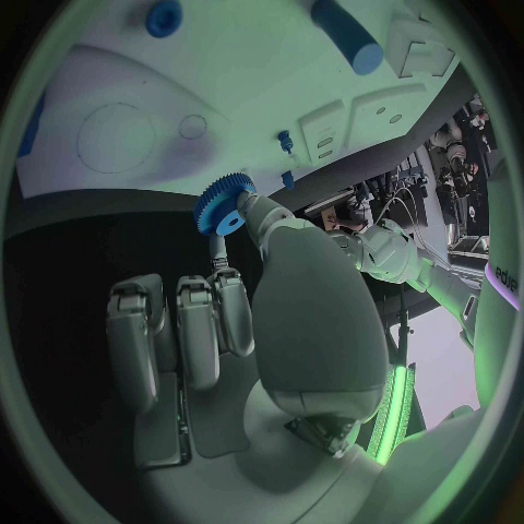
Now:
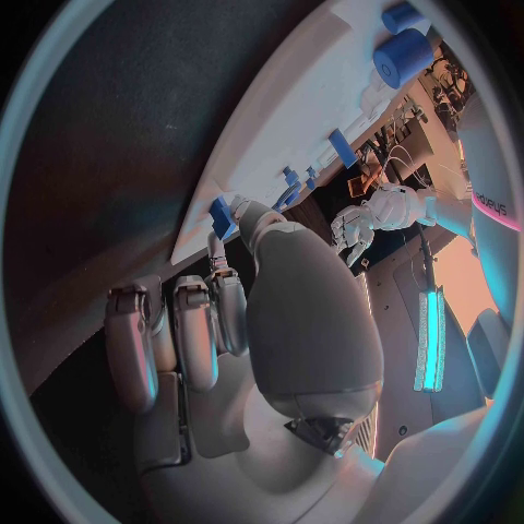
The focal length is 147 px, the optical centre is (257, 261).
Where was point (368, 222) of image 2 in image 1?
[356, 258]
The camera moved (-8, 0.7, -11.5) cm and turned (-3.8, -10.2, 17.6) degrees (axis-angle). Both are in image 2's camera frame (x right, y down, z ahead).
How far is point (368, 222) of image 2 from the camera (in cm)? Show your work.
Same point in image 1: (356, 258)
Lens distortion: too large to triangulate
Depth ≈ 33.3 cm
